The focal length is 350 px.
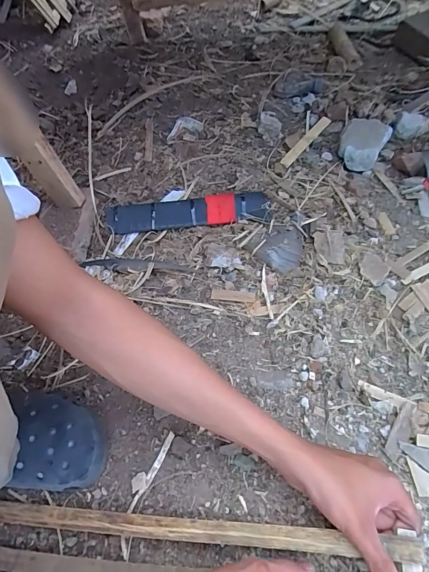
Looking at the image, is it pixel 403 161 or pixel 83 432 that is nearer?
pixel 83 432

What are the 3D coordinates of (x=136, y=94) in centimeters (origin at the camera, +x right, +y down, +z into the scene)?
(-19.8, -48.6, 89.7)

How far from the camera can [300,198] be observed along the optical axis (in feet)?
2.207

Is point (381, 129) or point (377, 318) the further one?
point (381, 129)

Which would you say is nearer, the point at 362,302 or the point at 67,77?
the point at 362,302

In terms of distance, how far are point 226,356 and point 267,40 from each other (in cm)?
99.0

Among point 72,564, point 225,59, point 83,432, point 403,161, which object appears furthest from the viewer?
point 225,59

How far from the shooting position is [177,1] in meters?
0.953

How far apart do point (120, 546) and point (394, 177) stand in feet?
2.451

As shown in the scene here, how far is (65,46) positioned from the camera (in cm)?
111.7

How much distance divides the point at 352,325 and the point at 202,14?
46.20 inches

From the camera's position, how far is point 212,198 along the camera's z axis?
640 mm

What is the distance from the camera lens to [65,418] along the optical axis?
446 millimetres

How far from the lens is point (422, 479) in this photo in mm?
402

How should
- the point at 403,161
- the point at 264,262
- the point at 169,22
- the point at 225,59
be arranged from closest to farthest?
the point at 264,262 < the point at 403,161 < the point at 225,59 < the point at 169,22

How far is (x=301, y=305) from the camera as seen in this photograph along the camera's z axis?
53.7 centimetres

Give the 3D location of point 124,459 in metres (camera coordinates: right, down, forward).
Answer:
(-0.115, 0.222, 0.450)

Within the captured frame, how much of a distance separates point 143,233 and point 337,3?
1.189 m

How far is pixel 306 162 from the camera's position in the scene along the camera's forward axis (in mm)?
733

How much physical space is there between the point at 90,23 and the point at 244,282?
3.870 ft

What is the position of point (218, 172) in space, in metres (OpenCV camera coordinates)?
(0.009, -0.239, 0.742)

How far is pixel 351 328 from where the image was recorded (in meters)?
0.519

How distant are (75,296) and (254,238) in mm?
353
